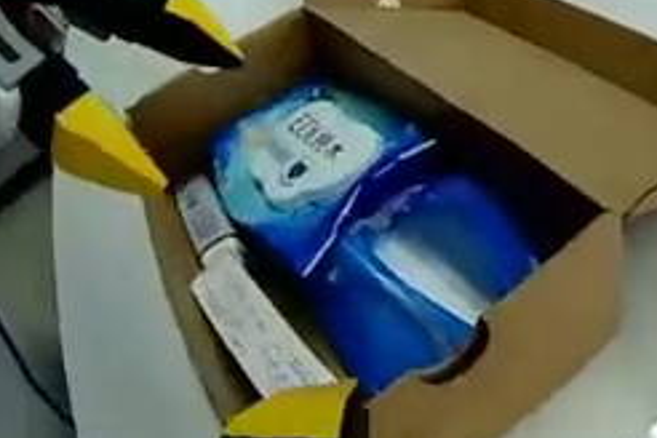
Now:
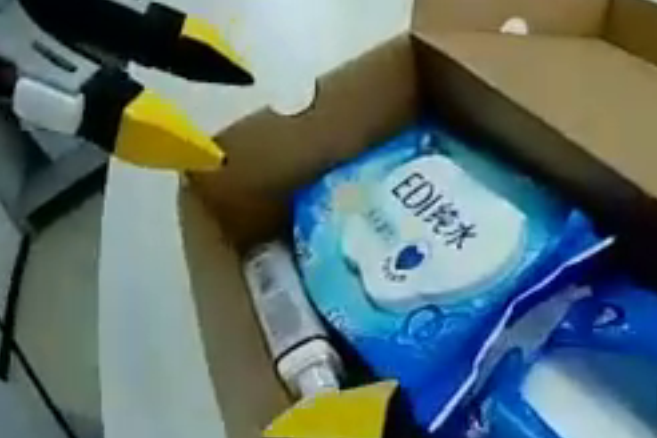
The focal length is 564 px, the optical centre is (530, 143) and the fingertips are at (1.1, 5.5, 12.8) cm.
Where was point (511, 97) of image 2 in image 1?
[378, 54]
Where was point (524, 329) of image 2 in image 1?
[378, 216]
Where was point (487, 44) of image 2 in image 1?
[365, 15]
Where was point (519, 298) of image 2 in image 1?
[365, 181]
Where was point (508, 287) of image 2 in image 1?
[360, 177]
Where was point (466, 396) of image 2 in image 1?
[328, 250]
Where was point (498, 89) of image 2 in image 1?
[369, 48]
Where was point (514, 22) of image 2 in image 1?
out of view
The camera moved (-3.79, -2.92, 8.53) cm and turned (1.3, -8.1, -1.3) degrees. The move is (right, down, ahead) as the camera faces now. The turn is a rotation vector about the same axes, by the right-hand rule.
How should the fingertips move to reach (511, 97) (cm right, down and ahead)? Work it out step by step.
Match in image 1: (378, 54)
Lens distortion: too large to triangulate
Depth by eye ≈ 24.1 cm
Right of the camera = (x - centre x) · depth / focal length = (511 - 530) · 24.1 / 564 = -0.8 cm
Down from the camera = (y - centre y) · depth / focal length = (97 - 143) · 24.1 / 564 = -2.0 cm
Offset = (right, down, depth) - fingertips = (-0.8, -2.0, 24.1) - (1.1, 5.5, 12.8) = (-1.9, -7.5, 11.3) cm
Would closing now pinch that exact spot? no
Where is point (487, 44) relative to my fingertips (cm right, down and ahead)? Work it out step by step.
Match in image 1: (365, 15)
Lens distortion: too large to triangulate
Depth by eye ≈ 31.5 cm
Right of the camera = (x - centre x) · depth / focal length = (487 - 530) · 31.5 / 564 = -2.4 cm
Down from the camera = (y - centre y) · depth / focal length = (44 - 143) · 31.5 / 564 = -5.5 cm
Offset = (right, down, depth) - fingertips = (-2.4, -5.5, 31.5) - (1.1, 5.5, 12.8) = (-3.5, -11.0, 18.7) cm
Would closing now pinch that exact spot? no
